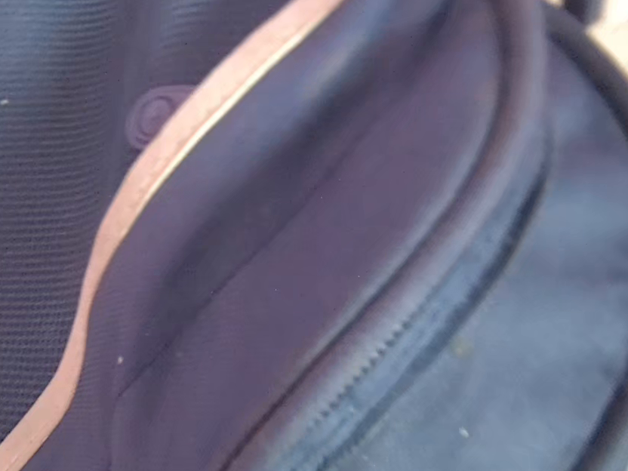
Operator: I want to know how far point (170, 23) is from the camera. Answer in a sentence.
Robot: That's 4.3 in.
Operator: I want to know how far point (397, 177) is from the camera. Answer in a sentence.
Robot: That's 2.9 in.
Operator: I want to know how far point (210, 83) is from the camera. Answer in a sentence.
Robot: That's 3.4 in.
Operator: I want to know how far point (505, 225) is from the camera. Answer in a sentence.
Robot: That's 3.0 in.
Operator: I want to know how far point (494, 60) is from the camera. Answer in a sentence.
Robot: That's 3.1 in.
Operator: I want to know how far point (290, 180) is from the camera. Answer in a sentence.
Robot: That's 3.2 in.
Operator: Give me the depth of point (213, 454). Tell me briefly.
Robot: 3.0 in, roughly.
